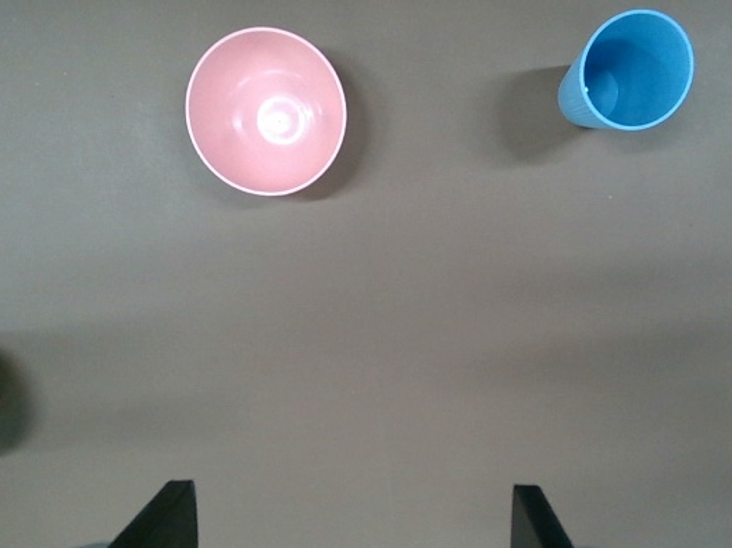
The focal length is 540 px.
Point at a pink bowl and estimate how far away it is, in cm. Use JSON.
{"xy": [267, 97], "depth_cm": 48.3}
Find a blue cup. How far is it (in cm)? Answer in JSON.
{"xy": [631, 76], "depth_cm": 46.3}
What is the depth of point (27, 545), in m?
0.60
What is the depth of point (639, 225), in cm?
51.5
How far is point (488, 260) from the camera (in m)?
0.53
